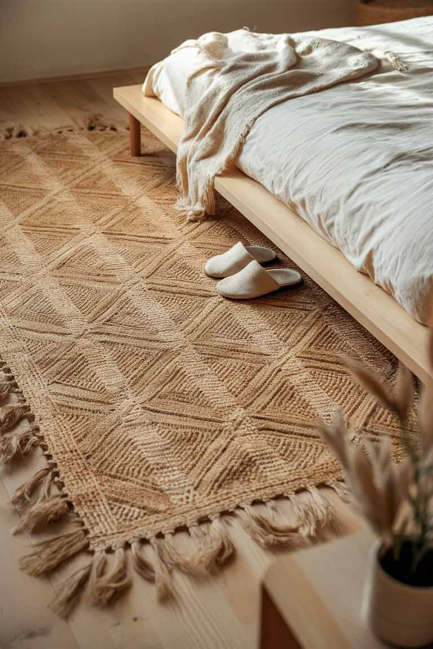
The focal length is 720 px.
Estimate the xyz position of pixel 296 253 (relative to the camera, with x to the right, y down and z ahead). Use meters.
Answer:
(0.21, -0.19, 1.90)

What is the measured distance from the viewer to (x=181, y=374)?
5.88ft

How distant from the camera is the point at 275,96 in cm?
226

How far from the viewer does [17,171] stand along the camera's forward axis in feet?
9.50

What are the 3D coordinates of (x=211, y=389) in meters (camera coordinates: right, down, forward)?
(-0.01, 0.16, 1.74)

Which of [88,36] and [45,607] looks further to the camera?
[88,36]

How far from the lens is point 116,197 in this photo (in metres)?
2.71

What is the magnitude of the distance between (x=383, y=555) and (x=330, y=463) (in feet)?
2.40

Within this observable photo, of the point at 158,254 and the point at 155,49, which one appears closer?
the point at 158,254

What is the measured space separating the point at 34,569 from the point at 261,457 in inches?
20.2

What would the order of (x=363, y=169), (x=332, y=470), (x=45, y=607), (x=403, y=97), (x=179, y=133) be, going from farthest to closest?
(x=179, y=133) > (x=403, y=97) > (x=363, y=169) > (x=332, y=470) > (x=45, y=607)

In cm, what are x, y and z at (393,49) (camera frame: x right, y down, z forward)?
(63, -98, 258)

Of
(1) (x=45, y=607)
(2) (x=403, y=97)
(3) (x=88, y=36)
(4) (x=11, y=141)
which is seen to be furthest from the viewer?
(3) (x=88, y=36)

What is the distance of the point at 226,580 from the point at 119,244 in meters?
1.36

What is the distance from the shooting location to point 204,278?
221cm

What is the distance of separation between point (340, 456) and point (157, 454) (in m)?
0.89

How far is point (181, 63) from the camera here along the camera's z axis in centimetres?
264

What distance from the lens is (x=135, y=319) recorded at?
2.00 m

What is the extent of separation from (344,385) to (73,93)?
2.62 metres

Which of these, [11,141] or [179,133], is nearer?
[179,133]

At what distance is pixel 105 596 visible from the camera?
124 centimetres

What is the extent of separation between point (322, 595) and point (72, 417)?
928mm

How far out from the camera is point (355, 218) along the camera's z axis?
1.75 meters
